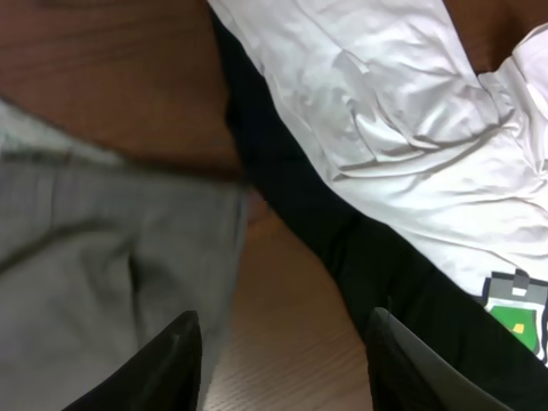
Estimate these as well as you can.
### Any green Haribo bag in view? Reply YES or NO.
NO

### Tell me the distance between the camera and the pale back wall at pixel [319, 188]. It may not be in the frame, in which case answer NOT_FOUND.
NOT_FOUND

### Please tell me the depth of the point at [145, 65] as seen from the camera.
0.325 m

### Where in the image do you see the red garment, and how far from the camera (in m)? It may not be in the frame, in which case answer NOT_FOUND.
NOT_FOUND

